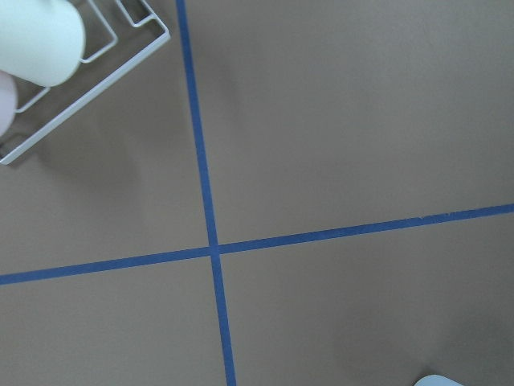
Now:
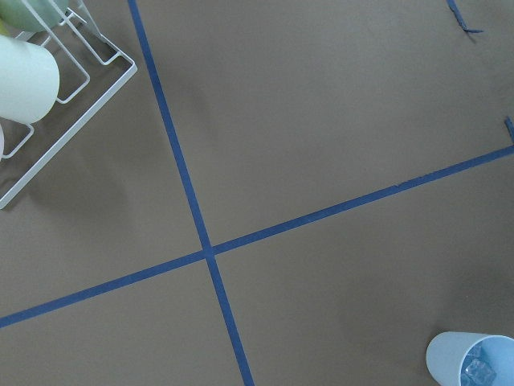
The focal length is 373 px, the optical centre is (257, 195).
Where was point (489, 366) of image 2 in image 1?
out of view
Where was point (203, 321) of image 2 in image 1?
[196, 318]
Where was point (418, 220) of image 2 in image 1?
[433, 257]
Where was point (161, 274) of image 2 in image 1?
[162, 264]
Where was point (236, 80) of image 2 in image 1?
[276, 71]
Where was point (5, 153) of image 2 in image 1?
[16, 108]
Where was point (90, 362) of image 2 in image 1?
[77, 337]
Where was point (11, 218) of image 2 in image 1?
[15, 176]
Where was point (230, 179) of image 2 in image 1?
[249, 178]
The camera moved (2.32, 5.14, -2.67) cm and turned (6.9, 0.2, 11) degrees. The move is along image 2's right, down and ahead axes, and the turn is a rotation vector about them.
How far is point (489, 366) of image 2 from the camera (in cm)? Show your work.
Match in image 1: out of view, so can't triangulate
Depth by eye ≈ 38.5 cm
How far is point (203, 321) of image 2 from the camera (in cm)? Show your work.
Match in image 1: (196, 318)
Lens distortion: small
With the camera's turn undone = (196, 318) rotated by (-6.9, -0.2, -11) degrees = (222, 380)
Shift in y = 380 - 321 = 59 px
Pixels from centre = 380 - 195 = 185 px
Depth = (focal length × move down - pixels from centre × move ahead) / shift = (373 × 5.14 - 185 × (-2.67)) / 59 = (1917.22 - (-493.95)) / 59 = 2411.17 / 59 = 40.9 cm
